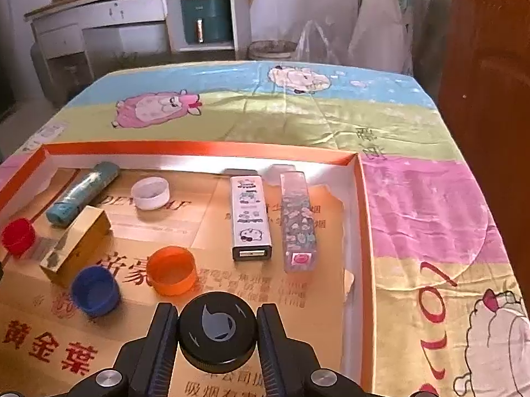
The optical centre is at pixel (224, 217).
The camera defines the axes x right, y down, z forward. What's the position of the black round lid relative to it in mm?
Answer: -2, 35, 116
